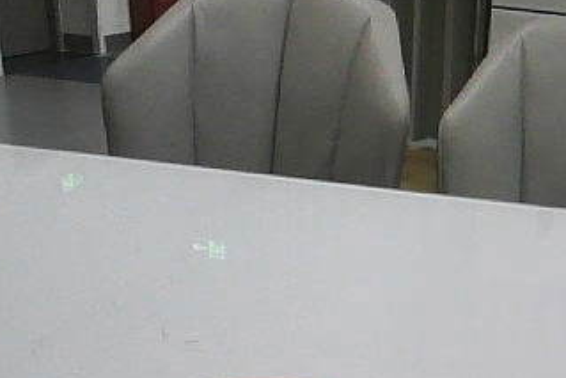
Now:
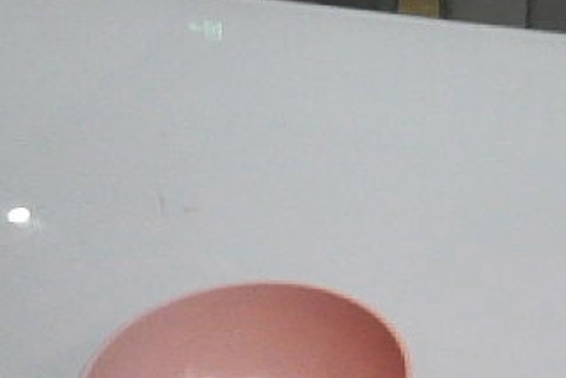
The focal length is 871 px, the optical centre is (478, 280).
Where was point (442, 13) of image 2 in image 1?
[439, 193]
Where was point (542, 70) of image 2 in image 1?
[534, 234]
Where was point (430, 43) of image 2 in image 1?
[428, 211]
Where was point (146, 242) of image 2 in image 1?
[143, 366]
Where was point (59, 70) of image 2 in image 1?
[73, 224]
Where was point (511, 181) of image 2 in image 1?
[507, 323]
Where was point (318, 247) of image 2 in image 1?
[315, 374]
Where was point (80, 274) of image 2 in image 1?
out of view
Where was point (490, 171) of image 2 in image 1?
[486, 314]
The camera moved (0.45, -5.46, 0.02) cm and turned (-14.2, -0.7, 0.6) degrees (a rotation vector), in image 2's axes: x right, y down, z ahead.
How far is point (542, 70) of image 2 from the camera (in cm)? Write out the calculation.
Match in image 1: (534, 234)
Lens distortion: small
Corrected for the turn = (534, 234) rotated by (14.2, 0.7, -0.6) degrees = (546, 9)
Shift in y = 9 - 70 = -61 px
Pixels from centre = 9 - 280 = -271 px
Depth = (focal length * move down - pixels from centre * move ahead) / shift = (871 * (-5.46) - (-271) * 0.02) / (-61) = (-4755.66 - (-5.42)) / (-61) = -4750.24 / (-61) = 77.9 cm
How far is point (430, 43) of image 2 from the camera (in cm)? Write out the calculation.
Match in image 1: (428, 211)
Lens distortion: small
Corrected for the turn = (428, 211) rotated by (14.2, 0.7, -0.6) degrees = (434, -15)
Shift in y = -15 - 43 = -58 px
Pixels from centre = -15 - 280 = -295 px
Depth = (focal length * move down - pixels from centre * move ahead) / shift = (871 * (-5.46) - (-295) * 0.02) / (-58) = (-4755.66 - (-5.9)) / (-58) = -4749.76 / (-58) = 81.9 cm
